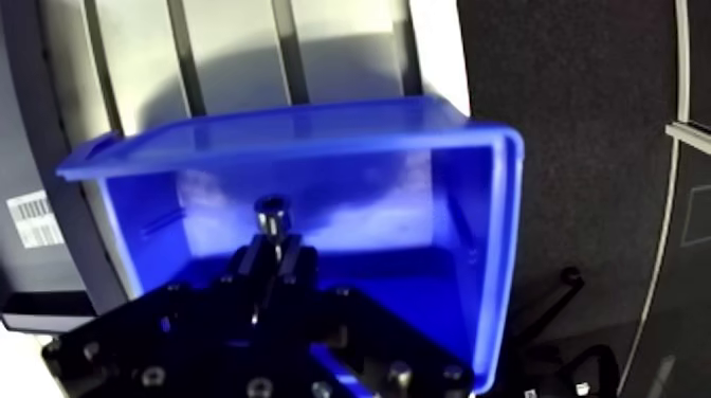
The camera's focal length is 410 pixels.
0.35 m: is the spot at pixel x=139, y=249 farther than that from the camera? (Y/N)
N
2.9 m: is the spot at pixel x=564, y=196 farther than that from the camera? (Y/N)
N
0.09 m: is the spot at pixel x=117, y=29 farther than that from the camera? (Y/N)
Y
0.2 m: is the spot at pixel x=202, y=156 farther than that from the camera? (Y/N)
N
